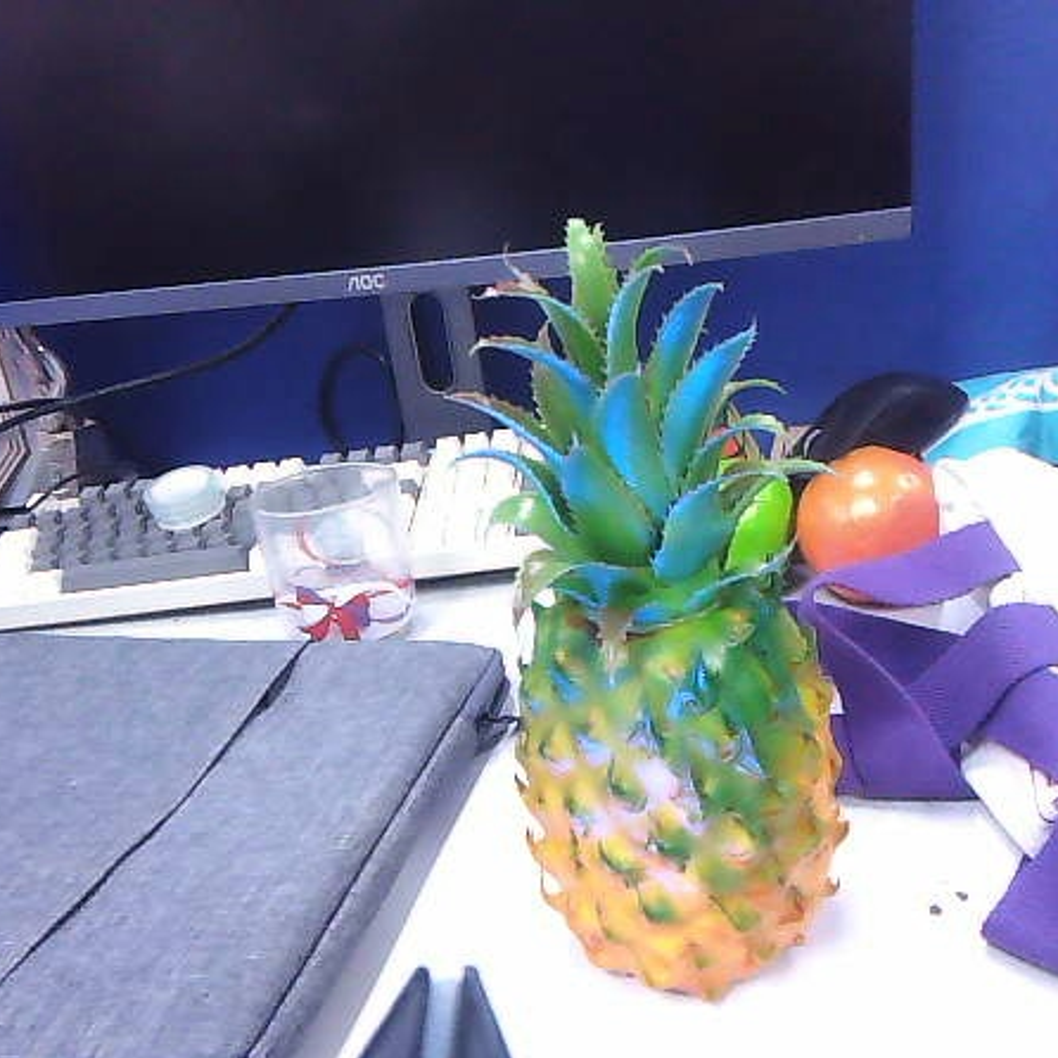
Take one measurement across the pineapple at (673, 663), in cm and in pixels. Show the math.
Real span ≈ 21.4 cm
Endpoints: (613, 266), (724, 993)
Apparent span = √((724 − 613)² + (993 − 266)²) = 735 px
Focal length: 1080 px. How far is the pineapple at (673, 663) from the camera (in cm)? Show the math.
Depth = focal length × real span ÷ apparent span = 1080 × 21.4 ÷ 735 = 31.4 cm
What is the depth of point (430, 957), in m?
0.360
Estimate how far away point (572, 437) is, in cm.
27.9
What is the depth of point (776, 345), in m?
0.737
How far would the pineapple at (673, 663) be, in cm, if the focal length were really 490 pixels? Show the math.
Depth = focal length × real span ÷ apparent span = 490 × 21.4 ÷ 735 = 14.3 cm
